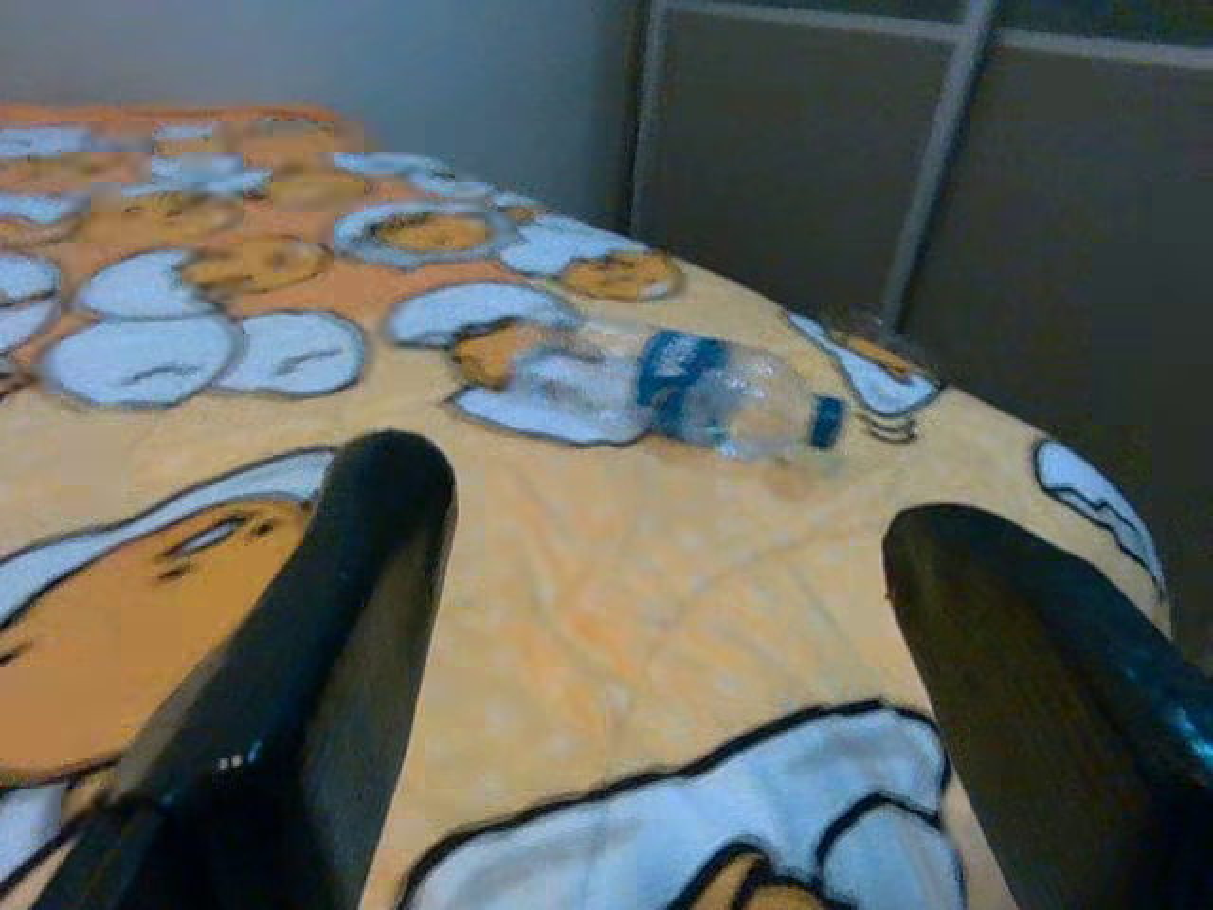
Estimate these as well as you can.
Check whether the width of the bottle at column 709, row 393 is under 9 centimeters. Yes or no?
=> Yes
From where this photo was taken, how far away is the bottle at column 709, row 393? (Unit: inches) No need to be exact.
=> 17 inches
